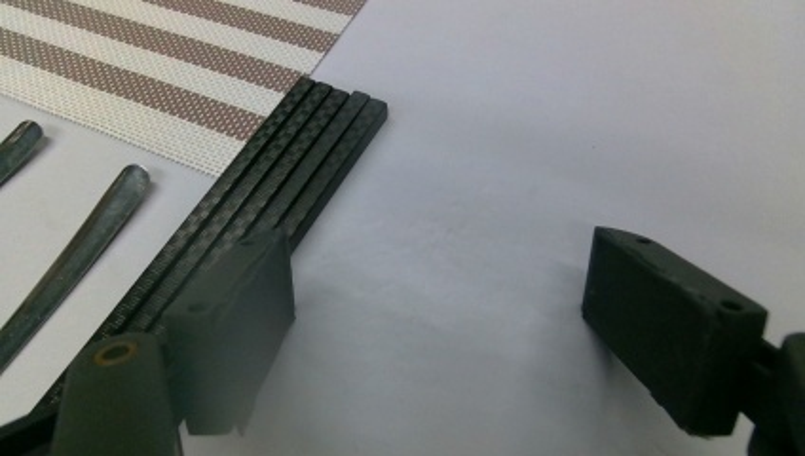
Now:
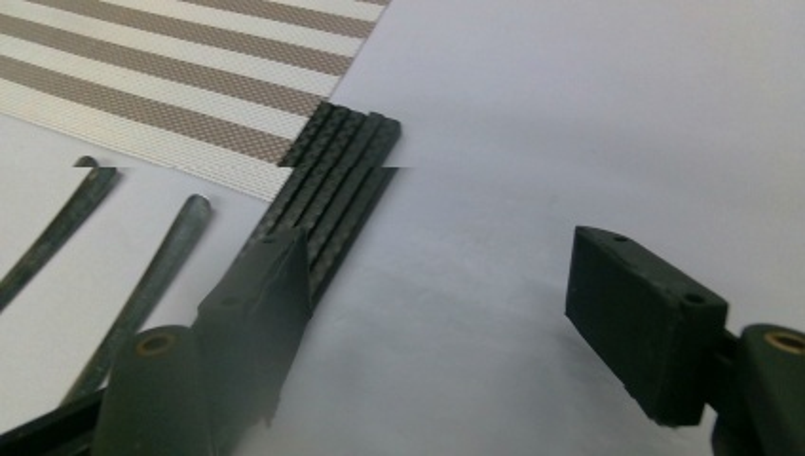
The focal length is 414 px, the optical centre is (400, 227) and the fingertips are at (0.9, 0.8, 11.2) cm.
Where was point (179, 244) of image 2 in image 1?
[109, 219]
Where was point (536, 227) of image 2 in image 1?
[519, 219]
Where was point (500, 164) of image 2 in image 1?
[488, 154]
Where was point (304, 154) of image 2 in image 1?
[278, 132]
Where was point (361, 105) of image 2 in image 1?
[345, 84]
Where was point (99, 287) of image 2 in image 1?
[7, 265]
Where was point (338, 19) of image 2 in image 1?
out of view
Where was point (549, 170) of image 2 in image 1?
[538, 161]
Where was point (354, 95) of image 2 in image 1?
[337, 75]
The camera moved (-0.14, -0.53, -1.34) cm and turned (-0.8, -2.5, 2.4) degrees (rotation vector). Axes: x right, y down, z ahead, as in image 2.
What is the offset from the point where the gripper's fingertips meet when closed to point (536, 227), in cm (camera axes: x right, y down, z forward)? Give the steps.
Same point in image 1: (519, 219)
Lens distortion: small
Without the rotation = (519, 219) rotated by (0.8, 2.5, -2.4) degrees = (538, 208)
Disparity in y = 208 − 227 = -19 px
Pixels from centre = 208 − 227 = -19 px
Depth = (focal length × move down − pixels from centre × move ahead) ÷ disparity = (414 × (-0.53) − (-19) × (-1.34)) ÷ (-19) = (-219.42 − 25.46) ÷ (-19) = -244.88 ÷ (-19) = 12.9 cm
Right of the camera = (x − centre x) × depth ÷ focal length = (536 − 400) × 12.9 ÷ 414 = 4.2 cm
Down from the camera = (y − centre y) × depth ÷ focal length = (227 − 227) × 12.9 ÷ 414 = 0.0 cm
From the fingertips = (right, down, depth) − fingertips = (4.2, 0.0, 12.9) − (0.9, 0.8, 11.2) = (3.3, -0.8, 1.7) cm
If I closed now, would that point be between the fingertips? no
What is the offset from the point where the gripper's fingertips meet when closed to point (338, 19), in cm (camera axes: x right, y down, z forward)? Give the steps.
Same point in image 1: out of view, so can't triangulate
Estimated depth ≈ 17.8 cm
Right of the camera = (x − centre x) × depth ÷ focal length = (338 − 400) × 17.8 ÷ 414 = -2.7 cm
Down from the camera = (y − centre y) × depth ÷ focal length = (19 − 227) × 17.8 ÷ 414 = -8.9 cm
From the fingertips = (right, down, depth) − fingertips = (-2.7, -8.9, 17.8) − (0.9, 0.8, 11.2) = (-3.6, -9.7, 6.6) cm
If I closed now, would that point be between the fingertips? no
